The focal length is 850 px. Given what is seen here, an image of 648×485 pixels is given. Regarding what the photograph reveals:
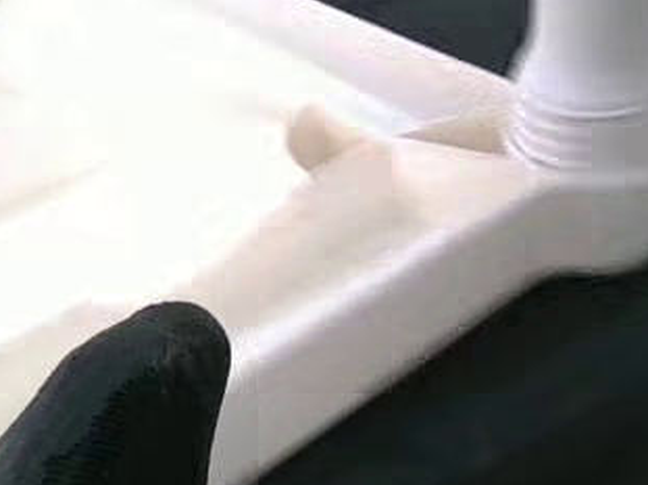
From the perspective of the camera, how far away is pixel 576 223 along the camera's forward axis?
0.790 ft

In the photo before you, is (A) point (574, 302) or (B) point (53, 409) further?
(A) point (574, 302)

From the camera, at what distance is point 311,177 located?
9.44 inches

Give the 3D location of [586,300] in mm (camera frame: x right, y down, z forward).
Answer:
(78, 17, 246)

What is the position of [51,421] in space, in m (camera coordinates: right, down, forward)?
(-0.023, 0.015, 0.074)

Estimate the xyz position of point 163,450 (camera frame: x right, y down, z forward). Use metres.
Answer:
(-0.015, 0.020, 0.081)

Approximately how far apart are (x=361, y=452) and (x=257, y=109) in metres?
0.141

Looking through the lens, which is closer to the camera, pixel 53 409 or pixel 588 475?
pixel 53 409

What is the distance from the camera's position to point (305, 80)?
316 millimetres

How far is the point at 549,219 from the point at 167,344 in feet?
0.563

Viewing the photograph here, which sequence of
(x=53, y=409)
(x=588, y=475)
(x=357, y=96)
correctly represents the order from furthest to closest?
1. (x=357, y=96)
2. (x=588, y=475)
3. (x=53, y=409)

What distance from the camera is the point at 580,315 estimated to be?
242 mm

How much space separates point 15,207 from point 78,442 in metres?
0.234

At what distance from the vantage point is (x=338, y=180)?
242 mm

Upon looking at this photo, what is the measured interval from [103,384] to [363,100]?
0.769 ft

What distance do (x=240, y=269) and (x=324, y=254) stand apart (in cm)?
2.6

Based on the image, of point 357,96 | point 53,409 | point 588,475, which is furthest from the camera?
point 357,96

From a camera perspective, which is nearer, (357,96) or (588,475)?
(588,475)

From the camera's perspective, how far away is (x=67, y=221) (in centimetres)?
27.5

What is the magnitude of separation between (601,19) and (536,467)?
0.118 m

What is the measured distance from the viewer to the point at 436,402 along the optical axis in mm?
225

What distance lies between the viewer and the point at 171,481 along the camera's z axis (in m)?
0.083

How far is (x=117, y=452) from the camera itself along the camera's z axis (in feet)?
0.238
